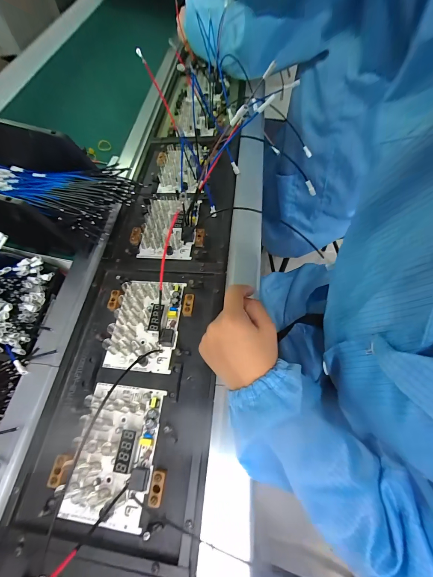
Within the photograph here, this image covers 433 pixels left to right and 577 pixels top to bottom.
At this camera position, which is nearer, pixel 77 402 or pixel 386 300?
pixel 386 300

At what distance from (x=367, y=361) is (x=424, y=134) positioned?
0.593 feet

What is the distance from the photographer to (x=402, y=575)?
206mm

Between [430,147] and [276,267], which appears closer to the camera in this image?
[430,147]

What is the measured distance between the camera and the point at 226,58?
642 mm

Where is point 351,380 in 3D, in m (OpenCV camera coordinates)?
(0.135, 0.096, 0.262)

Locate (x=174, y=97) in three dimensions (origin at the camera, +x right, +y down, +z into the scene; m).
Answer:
(-0.119, -0.506, 0.744)

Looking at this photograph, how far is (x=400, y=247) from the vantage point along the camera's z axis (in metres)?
0.236

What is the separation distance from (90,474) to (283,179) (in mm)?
785

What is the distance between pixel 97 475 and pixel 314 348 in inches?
13.70

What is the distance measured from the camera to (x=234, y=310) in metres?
0.253

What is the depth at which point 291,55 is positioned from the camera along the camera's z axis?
1.996 ft

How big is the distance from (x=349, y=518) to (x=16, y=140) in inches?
25.43

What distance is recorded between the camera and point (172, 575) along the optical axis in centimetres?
19.7

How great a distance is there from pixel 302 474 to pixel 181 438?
0.414 feet

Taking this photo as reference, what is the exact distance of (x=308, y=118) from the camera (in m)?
0.674

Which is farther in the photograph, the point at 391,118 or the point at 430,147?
the point at 391,118

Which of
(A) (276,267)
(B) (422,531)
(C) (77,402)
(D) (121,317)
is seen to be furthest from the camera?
(A) (276,267)

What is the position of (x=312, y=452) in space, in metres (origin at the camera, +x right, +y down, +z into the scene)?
(0.092, 0.160, 0.238)

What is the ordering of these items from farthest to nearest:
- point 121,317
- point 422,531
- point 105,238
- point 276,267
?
point 276,267 → point 105,238 → point 121,317 → point 422,531

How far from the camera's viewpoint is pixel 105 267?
1.279 ft

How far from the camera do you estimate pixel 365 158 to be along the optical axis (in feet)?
2.344

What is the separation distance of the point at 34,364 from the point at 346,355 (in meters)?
0.373
